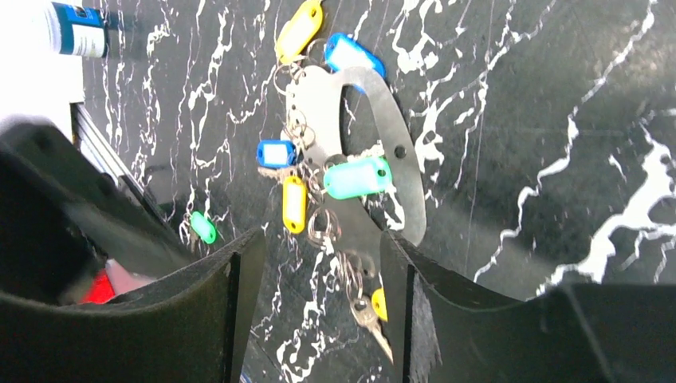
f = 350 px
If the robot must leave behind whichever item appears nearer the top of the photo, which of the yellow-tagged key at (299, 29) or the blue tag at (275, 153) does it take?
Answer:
the blue tag
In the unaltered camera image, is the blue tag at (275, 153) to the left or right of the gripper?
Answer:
left
